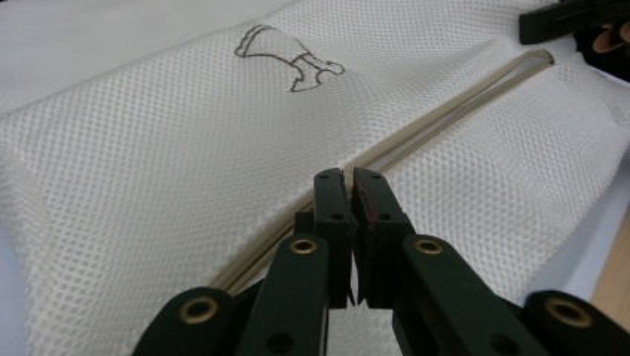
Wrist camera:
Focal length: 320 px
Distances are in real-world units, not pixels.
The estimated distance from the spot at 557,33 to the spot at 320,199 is 27.7cm.
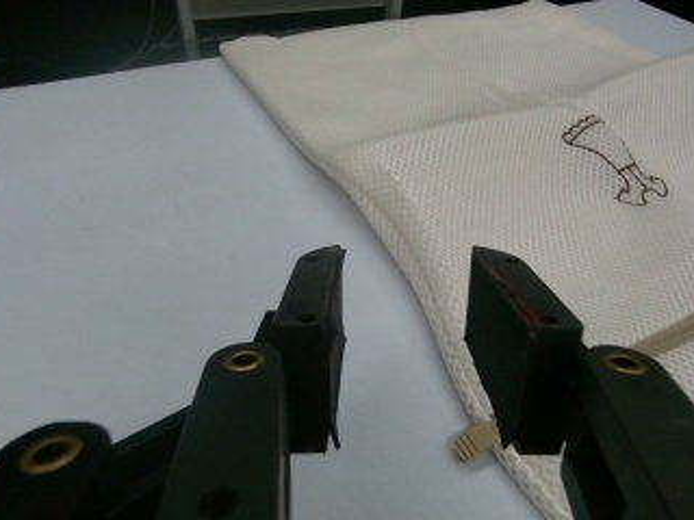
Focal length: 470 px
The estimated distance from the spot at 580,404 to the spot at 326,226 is 20.9cm.
